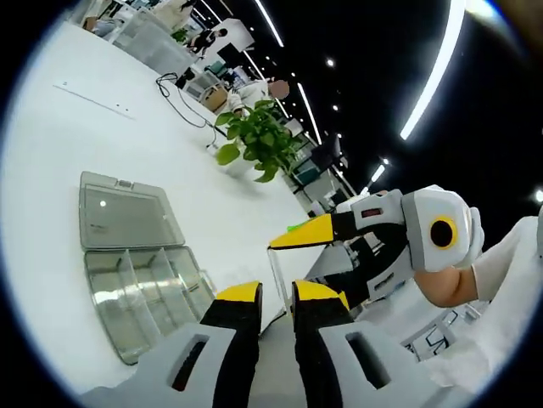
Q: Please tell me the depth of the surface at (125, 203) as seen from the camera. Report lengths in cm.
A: I'd estimate 18.8cm.
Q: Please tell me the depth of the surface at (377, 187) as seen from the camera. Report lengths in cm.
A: I'd estimate 457.7cm.
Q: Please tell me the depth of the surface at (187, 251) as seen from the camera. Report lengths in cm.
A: I'd estimate 22.8cm.
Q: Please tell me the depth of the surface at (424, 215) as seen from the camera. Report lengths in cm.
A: I'd estimate 11.0cm.
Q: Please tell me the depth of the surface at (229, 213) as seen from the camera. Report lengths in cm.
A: I'd estimate 49.6cm.
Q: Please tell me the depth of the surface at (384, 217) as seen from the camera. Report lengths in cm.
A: I'd estimate 13.4cm.
